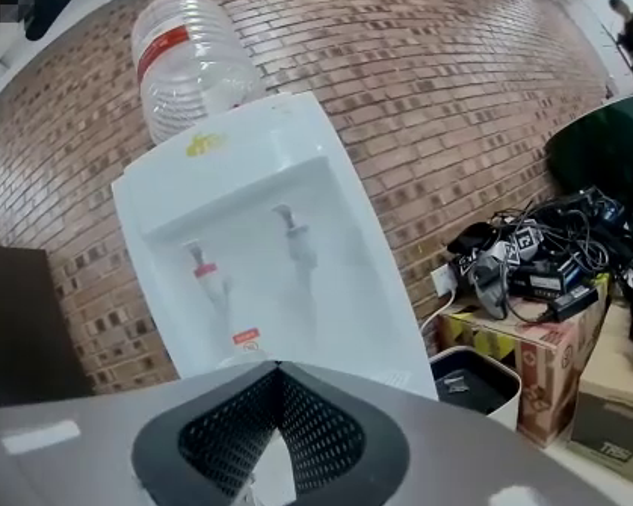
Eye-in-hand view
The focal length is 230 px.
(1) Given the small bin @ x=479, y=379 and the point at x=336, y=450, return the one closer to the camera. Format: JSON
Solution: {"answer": "point at x=336, y=450"}
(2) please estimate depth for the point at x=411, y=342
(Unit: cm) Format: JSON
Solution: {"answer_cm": 26.0}
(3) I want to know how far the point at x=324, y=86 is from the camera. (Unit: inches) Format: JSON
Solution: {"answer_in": 27.3}
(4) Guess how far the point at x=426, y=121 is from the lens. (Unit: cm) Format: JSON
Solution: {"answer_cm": 74.6}
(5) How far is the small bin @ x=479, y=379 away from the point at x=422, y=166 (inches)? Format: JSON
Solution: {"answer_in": 25.9}
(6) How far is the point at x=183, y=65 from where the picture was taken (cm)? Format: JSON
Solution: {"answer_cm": 27.6}
